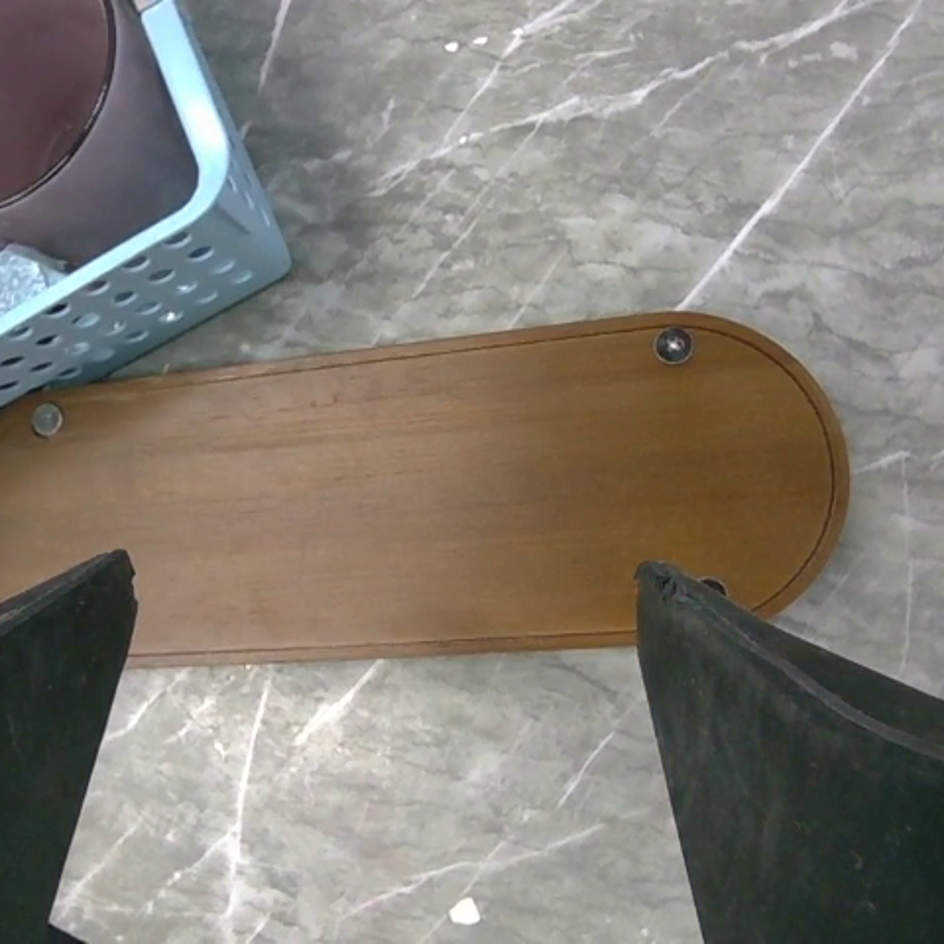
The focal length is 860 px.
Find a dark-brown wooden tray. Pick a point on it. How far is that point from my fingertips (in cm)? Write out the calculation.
Where the fingertips would meet: pixel (377, 575), depth ≈ 14.9 cm
Dark-brown wooden tray: pixel (408, 453), depth ≈ 28.1 cm
Ahead = object depth − fingertip depth = 28.1 − 14.9 = 13.2 cm
Right of the fingertips ≈ 0.5 cm
Down from the fingertips ≈ -2.3 cm
Distance = √(ahead² + right² + down²) = √(13.2² + 0.5² + (-2.3)²) = 13.4 cm
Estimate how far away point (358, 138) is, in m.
0.316
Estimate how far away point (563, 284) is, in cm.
29.6
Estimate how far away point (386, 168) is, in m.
0.313
